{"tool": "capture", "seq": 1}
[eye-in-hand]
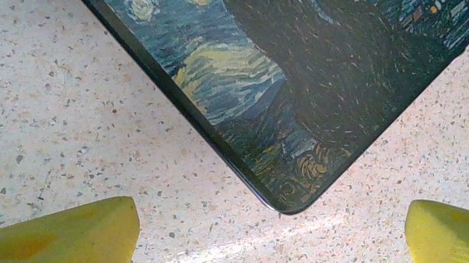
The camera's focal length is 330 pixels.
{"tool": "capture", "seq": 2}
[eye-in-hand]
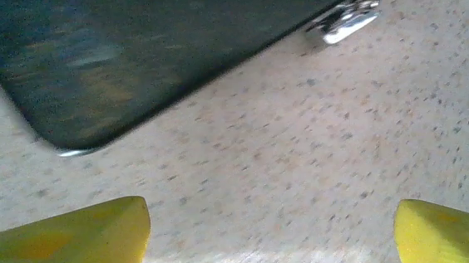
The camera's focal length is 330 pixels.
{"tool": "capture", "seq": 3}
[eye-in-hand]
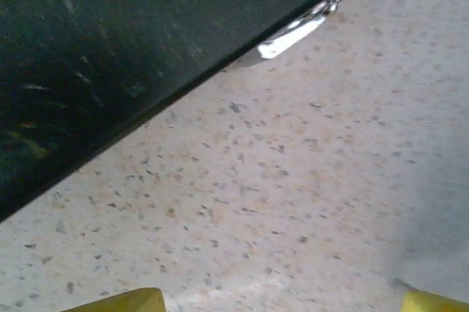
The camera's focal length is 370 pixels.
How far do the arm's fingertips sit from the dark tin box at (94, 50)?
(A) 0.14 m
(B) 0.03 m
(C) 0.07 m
(C) 0.07 m

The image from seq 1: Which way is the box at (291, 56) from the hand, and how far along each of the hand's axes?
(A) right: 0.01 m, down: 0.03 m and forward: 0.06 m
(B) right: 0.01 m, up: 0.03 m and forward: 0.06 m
(B) right: 0.01 m, up: 0.03 m and forward: 0.06 m

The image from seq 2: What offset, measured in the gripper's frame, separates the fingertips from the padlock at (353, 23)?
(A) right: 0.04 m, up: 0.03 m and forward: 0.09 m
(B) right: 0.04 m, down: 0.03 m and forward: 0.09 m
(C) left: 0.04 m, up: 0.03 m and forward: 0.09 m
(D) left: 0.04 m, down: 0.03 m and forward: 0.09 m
(A) right: 0.04 m, up: 0.03 m and forward: 0.09 m

